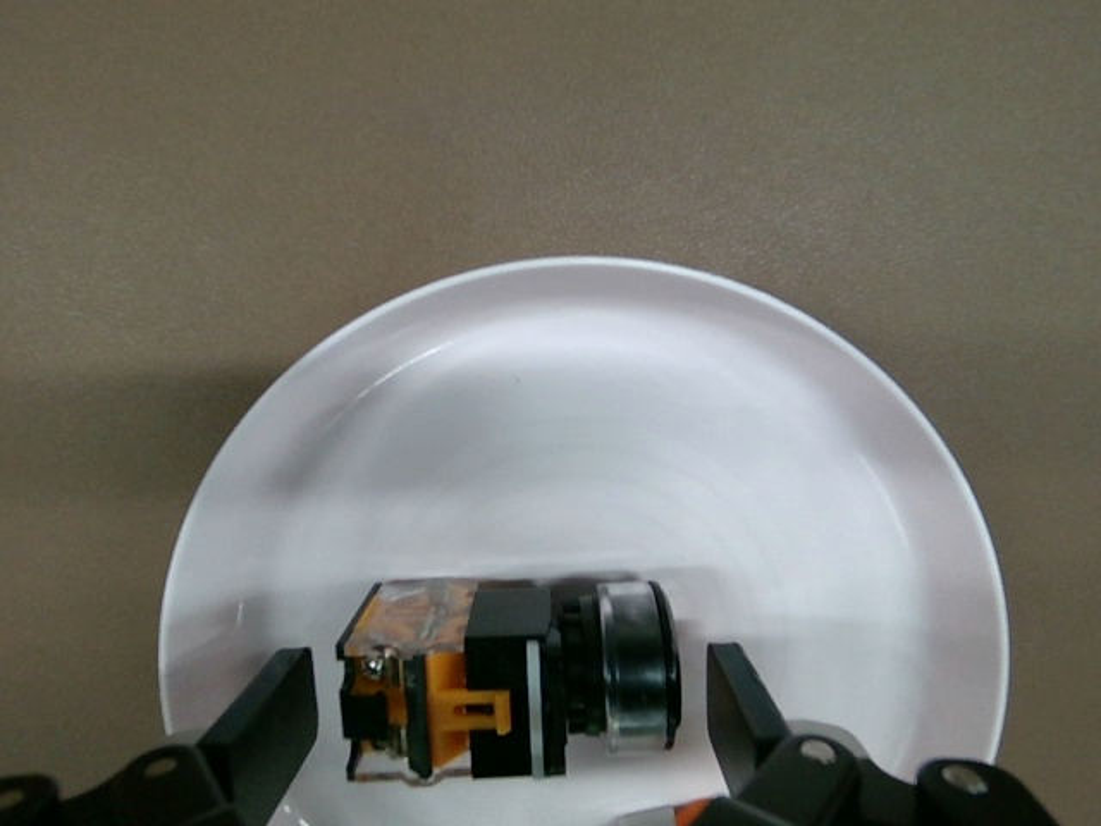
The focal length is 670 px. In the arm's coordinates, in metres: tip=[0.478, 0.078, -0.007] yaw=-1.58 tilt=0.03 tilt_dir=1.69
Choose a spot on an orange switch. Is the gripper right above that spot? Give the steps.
Orange switch: at (508, 680)
Going straight down, the gripper lands at: (510, 658)
Error right in the image ~ 0.003 m
Error up in the image ~ 0.014 m (as if seen from straight overhead; perspective puts the point's pixel below the landing spot)
Image right, in the arm's axes = (cos(yaw), sin(yaw)) = (cos(-1.58), sin(-1.58)) = (-0.009, -1.000)
Image up, in the arm's axes = (-sin(yaw), cos(yaw)) = (1.000, -0.009)
Move = error right * image right + error up * image up = 0.003 * (-0.009, -1.000) + 0.014 * (1.000, -0.009) = (0.014, -0.003) m
New position = tip + move = (0.478, 0.078) + (0.014, -0.003) = (0.492, 0.075) m
Distance to move = sqrt(0.014**2 + (-0.003)**2) = 0.014 m
Lined up (within 0.02 m)? 0.014 < 0.02, so yes
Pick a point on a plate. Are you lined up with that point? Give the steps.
Plate: at (585, 431)
Going straight down, the gripper lands at: (510, 658)
Error right in the image ~ 0.018 m
Error up in the image ~ 0.057 m
Image right, in the arm's axes = (cos(yaw), sin(yaw)) = (cos(-1.58), sin(-1.58)) = (-0.009, -1.000)
Image up, in the arm's axes = (-sin(yaw), cos(yaw)) = (1.000, -0.009)
Move = error right * image right + error up * image up = 0.018 * (-0.009, -1.000) + 0.057 * (1.000, -0.009) = (0.057, -0.019) m
New position = tip + move = (0.478, 0.078) + (0.057, -0.019) = (0.535, 0.059) m
Distance to move = sqrt(0.057**2 + (-0.019)**2) = 0.060 m
Lined up (within 0.02 m)? 0.060 >= 0.02, so no
